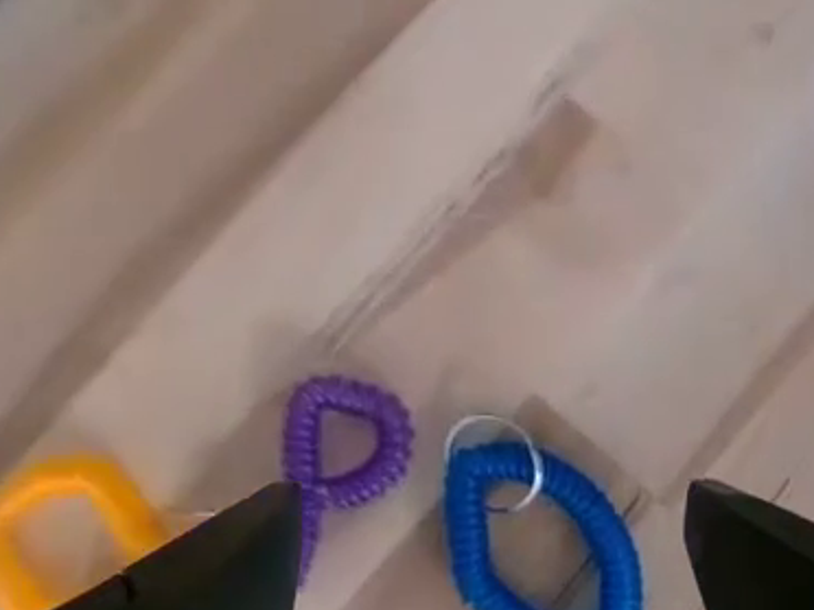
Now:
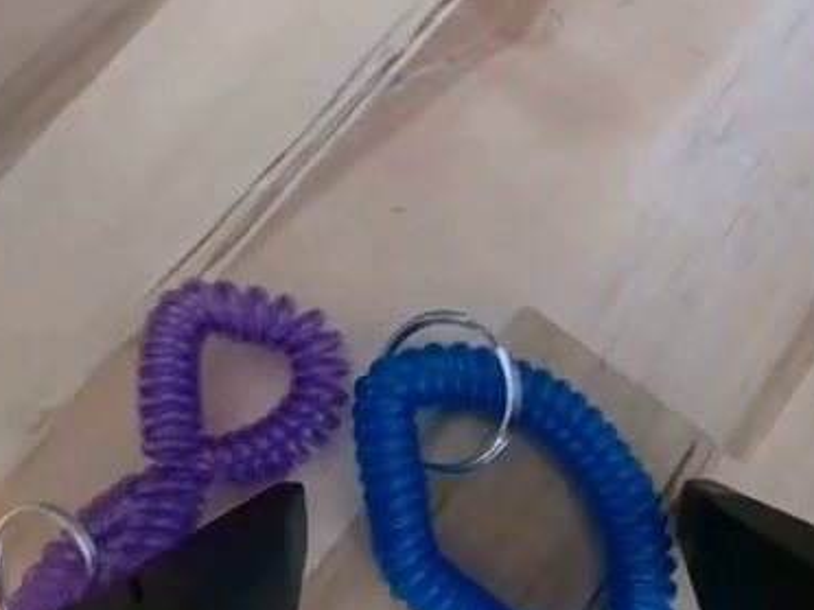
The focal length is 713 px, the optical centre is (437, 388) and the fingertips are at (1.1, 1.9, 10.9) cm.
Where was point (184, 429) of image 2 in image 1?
[310, 475]
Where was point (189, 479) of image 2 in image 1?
[313, 507]
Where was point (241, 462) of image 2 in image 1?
[345, 496]
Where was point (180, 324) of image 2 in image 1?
[307, 405]
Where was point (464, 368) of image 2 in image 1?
[511, 458]
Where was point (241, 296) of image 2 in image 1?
[346, 386]
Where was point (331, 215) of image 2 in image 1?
[406, 323]
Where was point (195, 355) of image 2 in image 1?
[317, 425]
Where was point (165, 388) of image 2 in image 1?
[298, 448]
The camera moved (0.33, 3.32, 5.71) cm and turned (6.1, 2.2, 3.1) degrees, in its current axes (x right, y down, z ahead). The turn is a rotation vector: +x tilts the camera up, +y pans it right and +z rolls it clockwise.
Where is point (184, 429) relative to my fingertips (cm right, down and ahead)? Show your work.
Match in image 1: (310, 475)
Lens distortion: small
With the camera's turn undone = (310, 475) rotated by (-6.1, -2.2, -3.1) degrees = (286, 562)
Shift in y = 562 - 429 = 133 px
Pixels from centre = 562 - 388 = 174 px
Depth = (focal length × move down - pixels from centre × move ahead) / shift = (713 × 3.32 - 174 × 5.71) / 133 = (2367.16 - 993.54) / 133 = 1373.62 / 133 = 10.3 cm
Right of the camera = (x - centre x) × depth / focal length = (184 - 437) × 10.3 / 713 = -3.7 cm
Down from the camera = (y - centre y) × depth / focal length = (429 - 388) × 10.3 / 713 = 0.6 cm
From the fingertips = (right, down, depth) - fingertips = (-3.7, 0.6, 10.3) - (1.1, 1.9, 10.9) = (-4.8, -1.3, -0.6) cm
Would closing now pinch that exact spot? maybe
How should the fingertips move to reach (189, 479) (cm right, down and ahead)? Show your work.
Match in image 1: (313, 507)
Lens distortion: small
With the camera's turn undone = (313, 507) rotated by (-6.1, -2.2, -3.1) degrees = (290, 595)
Shift in y = 595 - 479 = 116 px
Pixels from centre = 595 - 388 = 207 px
Depth = (focal length × move down - pixels from centre × move ahead) / shift = (713 × 3.32 - 207 × 5.71) / 116 = (2367.16 - 1181.97) / 116 = 1185.19 / 116 = 10.2 cm
Right of the camera = (x - centre x) × depth / focal length = (189 - 437) × 10.2 / 713 = -3.5 cm
Down from the camera = (y - centre y) × depth / focal length = (479 - 388) × 10.2 / 713 = 1.3 cm
From the fingertips = (right, down, depth) - fingertips = (-3.5, 1.3, 10.2) - (1.1, 1.9, 10.9) = (-4.6, -0.6, -0.7) cm
Would closing now pinch that exact spot? maybe
